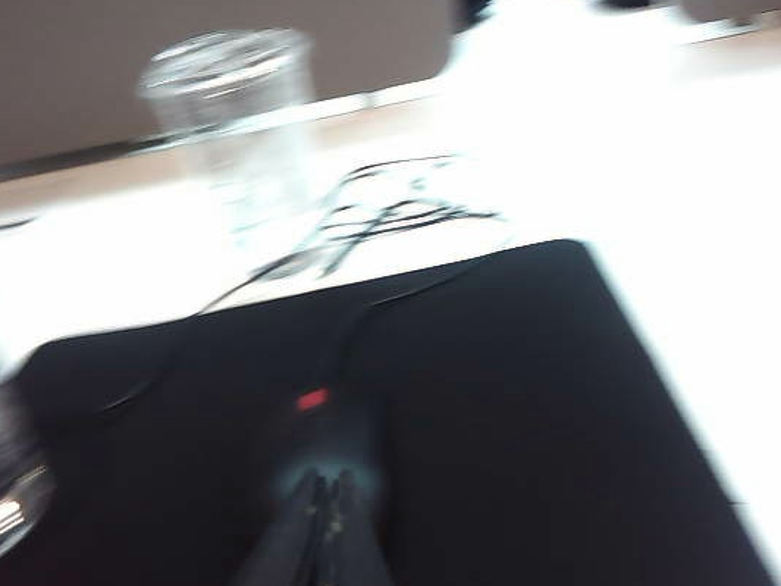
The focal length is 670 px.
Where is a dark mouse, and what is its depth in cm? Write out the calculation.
Pixel: (329, 431)
Edges: (266, 453), (383, 453)
Size in the image = 383 − 266 = 117 px
Real size ≈ 4.9 cm
Depth = focal length × real size / size in the image = 670 × 4.9 / 117 = 28.1 cm
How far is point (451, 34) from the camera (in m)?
0.670
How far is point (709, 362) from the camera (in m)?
0.310
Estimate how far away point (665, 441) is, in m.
0.271
